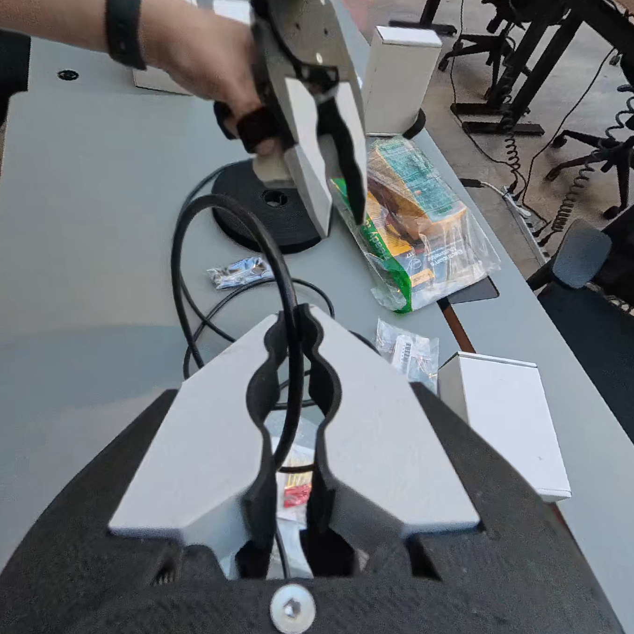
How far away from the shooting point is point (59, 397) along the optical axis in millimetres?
381

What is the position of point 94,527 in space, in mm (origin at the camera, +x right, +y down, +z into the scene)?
(-38, 36, 59)

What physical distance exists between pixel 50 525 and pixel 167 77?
0.843m

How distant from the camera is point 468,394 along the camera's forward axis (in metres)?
0.432

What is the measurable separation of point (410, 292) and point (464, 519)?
47.8 cm

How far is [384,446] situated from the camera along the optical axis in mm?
78

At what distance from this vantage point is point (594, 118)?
2.853 meters

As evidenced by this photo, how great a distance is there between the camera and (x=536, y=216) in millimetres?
2075

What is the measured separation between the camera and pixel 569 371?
551 millimetres

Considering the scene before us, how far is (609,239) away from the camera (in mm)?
904

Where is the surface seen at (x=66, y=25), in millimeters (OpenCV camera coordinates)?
(-168, -192, 260)

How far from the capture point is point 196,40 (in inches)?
10.81

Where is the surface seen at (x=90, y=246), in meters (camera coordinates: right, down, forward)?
(-0.304, -0.091, 0.499)

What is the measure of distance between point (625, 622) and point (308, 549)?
0.340 m

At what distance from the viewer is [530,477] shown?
0.391 meters
